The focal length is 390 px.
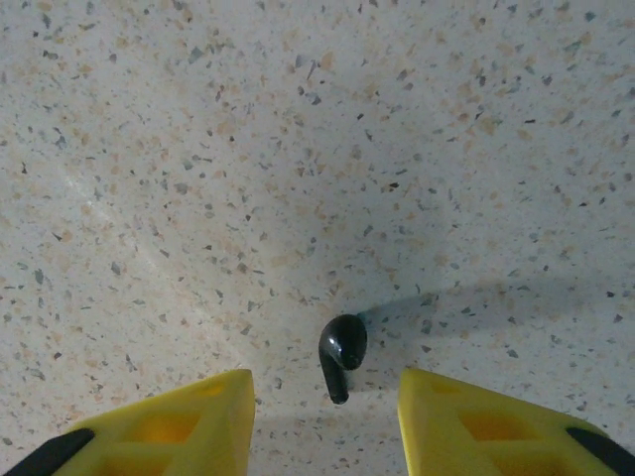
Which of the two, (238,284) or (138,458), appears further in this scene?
(238,284)

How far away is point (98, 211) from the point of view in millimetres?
116

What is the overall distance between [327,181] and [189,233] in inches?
1.74

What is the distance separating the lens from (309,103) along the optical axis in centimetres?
10.2

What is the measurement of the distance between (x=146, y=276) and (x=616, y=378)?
0.15 meters

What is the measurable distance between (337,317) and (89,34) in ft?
0.34

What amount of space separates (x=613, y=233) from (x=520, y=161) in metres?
0.03

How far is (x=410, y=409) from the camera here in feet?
0.27

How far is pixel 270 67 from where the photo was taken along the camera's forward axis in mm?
100

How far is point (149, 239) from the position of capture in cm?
11.7

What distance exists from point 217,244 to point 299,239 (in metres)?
0.03

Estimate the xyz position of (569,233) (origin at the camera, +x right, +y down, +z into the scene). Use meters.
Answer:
(0.070, -0.002, 0.107)

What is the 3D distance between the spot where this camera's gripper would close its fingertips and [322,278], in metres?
0.03

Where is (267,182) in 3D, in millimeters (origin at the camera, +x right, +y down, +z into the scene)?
(-14, -17, 109)

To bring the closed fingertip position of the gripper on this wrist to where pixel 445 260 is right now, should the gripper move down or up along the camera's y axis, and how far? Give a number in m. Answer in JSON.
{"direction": "up", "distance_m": 0.029}

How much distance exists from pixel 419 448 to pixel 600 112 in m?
0.09

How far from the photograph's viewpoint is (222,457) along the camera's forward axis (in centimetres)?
6.7

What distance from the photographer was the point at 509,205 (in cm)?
10.6

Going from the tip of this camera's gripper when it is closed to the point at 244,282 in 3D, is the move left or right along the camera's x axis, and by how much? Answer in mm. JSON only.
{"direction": "left", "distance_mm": 24}

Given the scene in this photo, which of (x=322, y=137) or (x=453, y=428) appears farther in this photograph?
(x=322, y=137)

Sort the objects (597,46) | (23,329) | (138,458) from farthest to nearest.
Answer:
(23,329), (597,46), (138,458)

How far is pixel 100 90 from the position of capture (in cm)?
10.5

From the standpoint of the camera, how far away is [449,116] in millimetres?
101

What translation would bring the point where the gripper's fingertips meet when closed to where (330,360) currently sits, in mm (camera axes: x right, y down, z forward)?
(2, 2, 26)

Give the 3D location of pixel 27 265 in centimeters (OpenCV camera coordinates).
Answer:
(-9.3, 0.7, 12.3)

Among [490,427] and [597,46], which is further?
[597,46]

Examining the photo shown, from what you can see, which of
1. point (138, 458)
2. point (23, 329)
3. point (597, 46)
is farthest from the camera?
point (23, 329)
